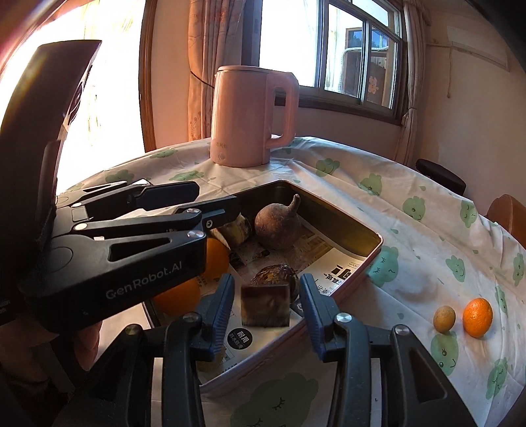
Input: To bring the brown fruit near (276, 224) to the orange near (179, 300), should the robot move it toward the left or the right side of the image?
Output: Left
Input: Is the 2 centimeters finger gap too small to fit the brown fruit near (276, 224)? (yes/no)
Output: Yes
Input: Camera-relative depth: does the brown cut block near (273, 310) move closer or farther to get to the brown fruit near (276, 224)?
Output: Farther
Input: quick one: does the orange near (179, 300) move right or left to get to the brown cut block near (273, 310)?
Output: Right
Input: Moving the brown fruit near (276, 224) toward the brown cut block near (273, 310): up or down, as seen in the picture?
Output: Down
